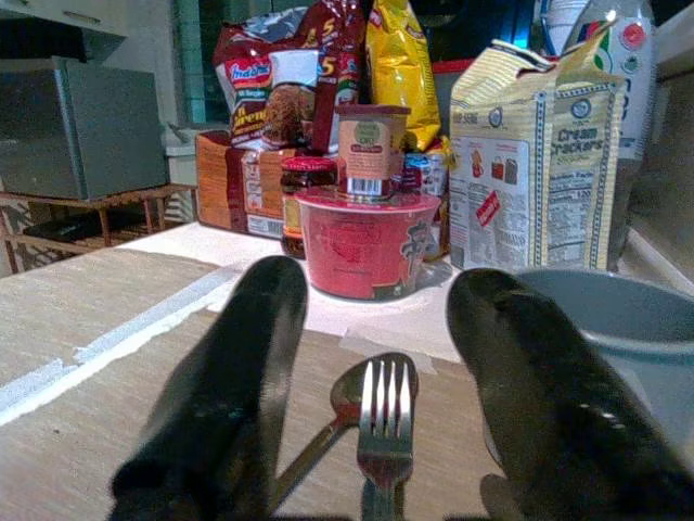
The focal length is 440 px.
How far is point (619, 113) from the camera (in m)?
0.319
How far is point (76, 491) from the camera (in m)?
0.176
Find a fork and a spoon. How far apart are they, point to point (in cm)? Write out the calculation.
Fork: pixel (384, 449), depth ≈ 19.8 cm
Spoon: pixel (345, 395), depth ≈ 23.2 cm
Difference in the image plane ≈ 2.3 cm
Depth difference = 23.2 - 19.8 = 3.4 cm
Straight-line distance = √(difference in the image plane² + depth difference²) = √(2.3² + 3.4²) = 4.1 cm
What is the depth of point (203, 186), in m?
0.572
